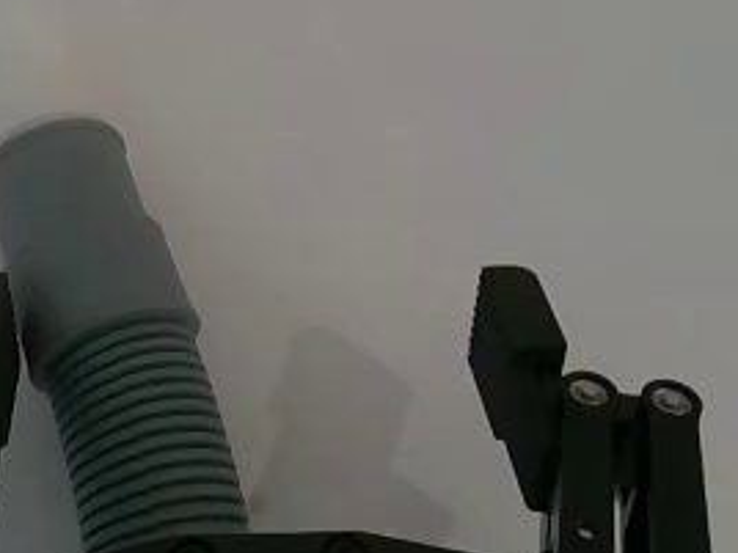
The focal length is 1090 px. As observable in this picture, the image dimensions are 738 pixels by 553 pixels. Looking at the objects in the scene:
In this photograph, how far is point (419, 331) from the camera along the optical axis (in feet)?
0.63

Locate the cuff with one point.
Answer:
(67, 207)

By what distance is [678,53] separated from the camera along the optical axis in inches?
9.76

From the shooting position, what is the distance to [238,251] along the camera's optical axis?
0.19m

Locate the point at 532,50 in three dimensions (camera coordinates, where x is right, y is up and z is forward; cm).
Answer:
(3.4, 4.8, 23.3)

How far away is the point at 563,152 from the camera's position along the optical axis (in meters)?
0.22

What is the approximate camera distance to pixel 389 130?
210mm

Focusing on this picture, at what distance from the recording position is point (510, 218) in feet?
0.69

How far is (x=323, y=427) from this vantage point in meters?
0.18

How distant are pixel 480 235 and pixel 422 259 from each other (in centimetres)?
1.4

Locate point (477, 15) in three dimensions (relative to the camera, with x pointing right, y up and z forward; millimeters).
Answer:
(23, 56, 234)

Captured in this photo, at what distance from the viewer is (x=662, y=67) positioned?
244mm
